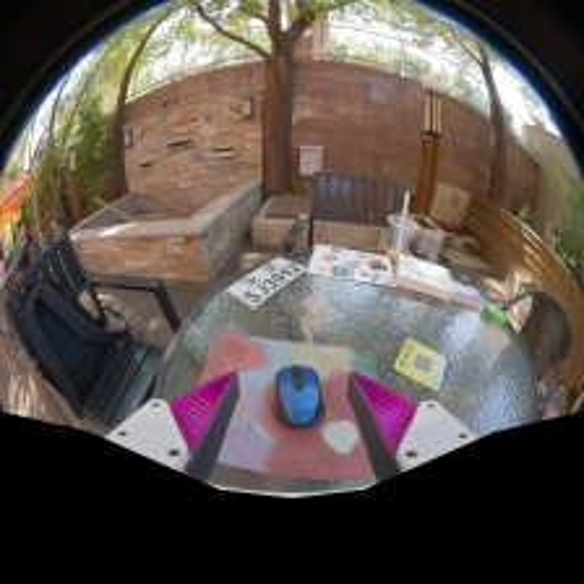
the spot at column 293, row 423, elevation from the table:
21mm
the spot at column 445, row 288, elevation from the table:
26mm
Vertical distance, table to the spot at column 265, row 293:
0mm
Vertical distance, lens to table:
284mm
